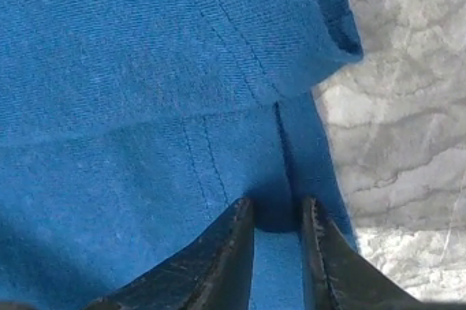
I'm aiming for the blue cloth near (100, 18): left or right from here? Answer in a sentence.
To grasp the blue cloth near (100, 18), the jaws have to slide left.
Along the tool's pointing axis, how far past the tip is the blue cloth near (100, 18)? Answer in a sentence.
Depth-wise, along the approach, the blue cloth near (100, 18) lies in front of the fingers by 0.024m.
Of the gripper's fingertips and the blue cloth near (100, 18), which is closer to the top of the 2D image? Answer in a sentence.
The blue cloth near (100, 18) is nearer the top of the 2D image than the gripper's fingertips.
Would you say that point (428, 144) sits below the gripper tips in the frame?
No.
